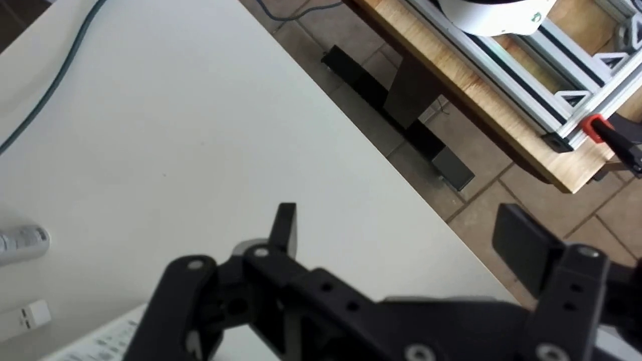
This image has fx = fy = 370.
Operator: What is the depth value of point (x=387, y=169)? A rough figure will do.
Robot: 60 centimetres.
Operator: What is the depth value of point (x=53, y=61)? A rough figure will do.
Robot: 63 centimetres.
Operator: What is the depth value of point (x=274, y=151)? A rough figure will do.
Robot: 60 centimetres.
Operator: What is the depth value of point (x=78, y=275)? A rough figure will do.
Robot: 62 centimetres.
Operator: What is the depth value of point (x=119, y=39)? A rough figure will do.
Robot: 62 centimetres.
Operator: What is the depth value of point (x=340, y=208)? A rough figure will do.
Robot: 60 centimetres.
